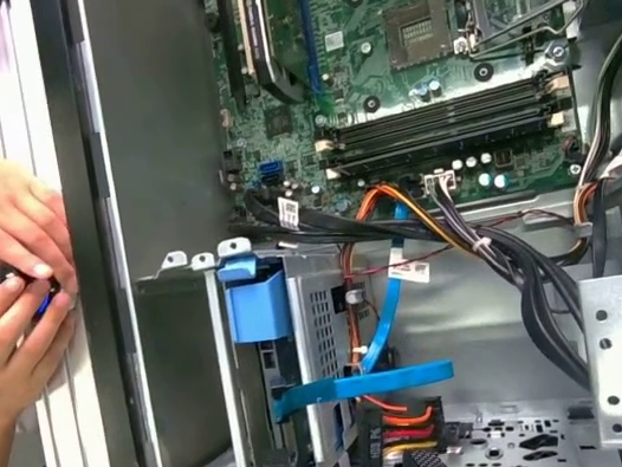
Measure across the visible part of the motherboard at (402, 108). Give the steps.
True size ≈ 24.6 cm
Opposite edges: (221, 108), (571, 108)
Size in pixels = 571 − 221 = 350 px
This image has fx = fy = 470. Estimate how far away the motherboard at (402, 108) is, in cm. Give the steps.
Depth = focal length × true size ÷ size in pixels = 470 × 24.6 ÷ 350 = 33.0 cm
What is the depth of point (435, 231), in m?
0.266
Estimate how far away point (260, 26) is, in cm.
27.8
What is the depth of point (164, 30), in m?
0.312
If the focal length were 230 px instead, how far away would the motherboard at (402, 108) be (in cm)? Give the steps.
Depth = focal length × true size ÷ size in pixels = 230 × 24.6 ÷ 350 = 16.2 cm
